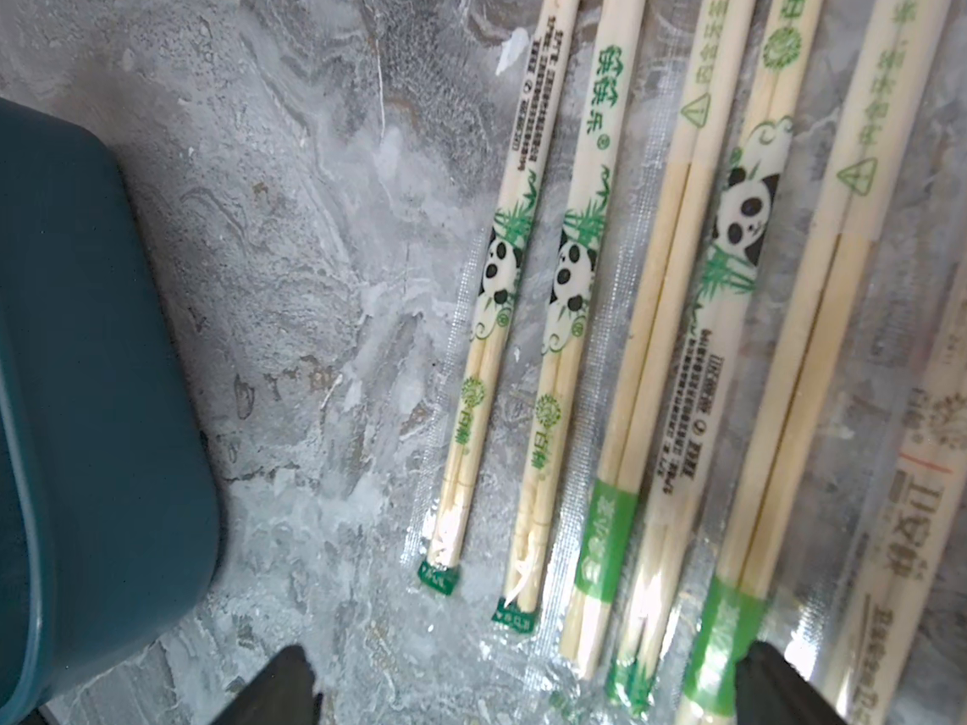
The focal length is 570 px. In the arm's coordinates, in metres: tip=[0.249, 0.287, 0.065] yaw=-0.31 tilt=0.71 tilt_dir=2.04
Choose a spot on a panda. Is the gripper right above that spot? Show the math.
Panda: at (746, 197)
Going straight down, the gripper lands at: (641, 583)
Gap right in the image: about 0.025 m
Gap up in the image: about 0.084 m
Image right, in the arm's axes = (cos(yaw), sin(yaw)) = (cos(-0.31), sin(-0.31)) = (0.952, -0.305)
Image up, in the arm's axes = (-sin(yaw), cos(yaw)) = (0.305, 0.952)
Move = gap right * image right + gap up * image up = 0.025 * (0.952, -0.305) + 0.084 * (0.305, 0.952) = (0.049, 0.072) m
Goal = tip + move = (0.249, 0.287) + (0.049, 0.072) = (0.298, 0.359) m
Distance to move = sqrt(0.049^2 + 0.072^2) = 0.087 m
Lined up (within 0.02 m)? 0.087 >= 0.02, so no
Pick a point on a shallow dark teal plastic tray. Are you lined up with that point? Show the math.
Shallow dark teal plastic tray: at (35, 462)
Going straight down, the gripper lands at: (641, 583)
Gap right in the image: about -0.170 m
Gap up in the image: about 0.020 m
Image right, in the arm's axes = (cos(yaw), sin(yaw)) = (cos(-0.31), sin(-0.31)) = (0.952, -0.305)
Image up, in the arm's axes = (-sin(yaw), cos(yaw)) = (0.305, 0.952)
Move = gap right * image right + gap up * image up = -0.170 * (0.952, -0.305) + 0.020 * (0.305, 0.952) = (-0.156, 0.071) m
Goal = tip + move = (0.249, 0.287) + (-0.156, 0.071) = (0.093, 0.358) m
Distance to move = sqrt((-0.156)^2 + 0.071^2) = 0.171 m
Lined up (within 0.02 m)? 0.171 >= 0.02, so no
